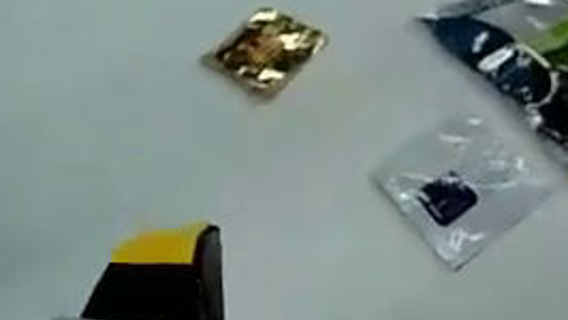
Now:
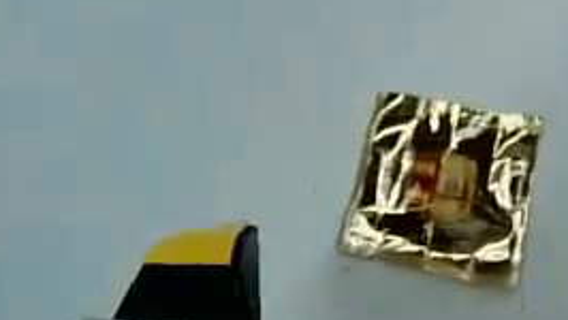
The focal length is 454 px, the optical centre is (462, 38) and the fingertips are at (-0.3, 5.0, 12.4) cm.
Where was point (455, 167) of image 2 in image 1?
[272, 40]
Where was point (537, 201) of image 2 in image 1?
[306, 67]
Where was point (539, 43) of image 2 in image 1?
[354, 9]
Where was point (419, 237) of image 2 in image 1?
[238, 70]
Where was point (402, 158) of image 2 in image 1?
[252, 34]
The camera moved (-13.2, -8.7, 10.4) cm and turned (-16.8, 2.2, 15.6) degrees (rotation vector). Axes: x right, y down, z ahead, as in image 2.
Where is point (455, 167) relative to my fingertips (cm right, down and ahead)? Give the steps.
In image 1: (272, 40)
Lens distortion: too large to triangulate
Depth ≈ 15.7 cm
Right of the camera = (x - centre x) × depth / focal length = (455 - 462) × 15.7 / 454 = -0.2 cm
Down from the camera = (y - centre y) × depth / focal length = (167 - 38) × 15.7 / 454 = 4.5 cm
Offset = (right, down, depth) - fingertips = (-0.2, 4.5, 15.7) - (-0.3, 5.0, 12.4) = (0.1, -0.5, 3.3) cm
Between the fingers? no
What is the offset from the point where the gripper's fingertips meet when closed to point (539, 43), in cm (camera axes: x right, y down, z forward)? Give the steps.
In image 1: (354, 9)
Lens distortion: small
Corrected for the turn = (354, 9) rotated by (16.8, -2.2, -15.6) degrees = (306, -95)
Shift in x = 306 - 539 = -233 px
Pixels from centre = 306 - 462 = -156 px
Depth = (focal length × move right - pixels from centre × move ahead) / shift = (454 × (-13.2) - (-156) × 10.4) / (-233) = (-5992.8 - (-1622.4)) / (-233) = -4370.4 / (-233) = 18.8 cm
Right of the camera = (x - centre x) × depth / focal length = (539 - 462) × 18.8 / 454 = 3.2 cm
Down from the camera = (y - centre y) × depth / focal length = (43 - 38) × 18.8 / 454 = 0.2 cm
Offset = (right, down, depth) - fingertips = (3.2, 0.2, 18.8) - (-0.3, 5.0, 12.4) = (3.5, -4.8, 6.4) cm
Between the fingers? no
